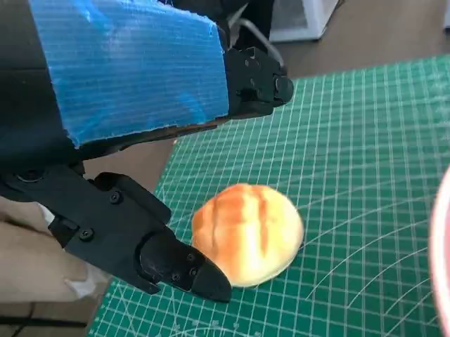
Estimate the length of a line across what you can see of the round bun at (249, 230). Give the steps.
Physical size ≈ 6.9 cm
Endpoints: (215, 196), (285, 267)
Size in pixels = √((285 - 215)² + (267 - 196)²) = 100 px
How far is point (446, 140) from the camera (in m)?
0.21
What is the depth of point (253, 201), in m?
0.19
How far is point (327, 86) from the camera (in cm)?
29.4
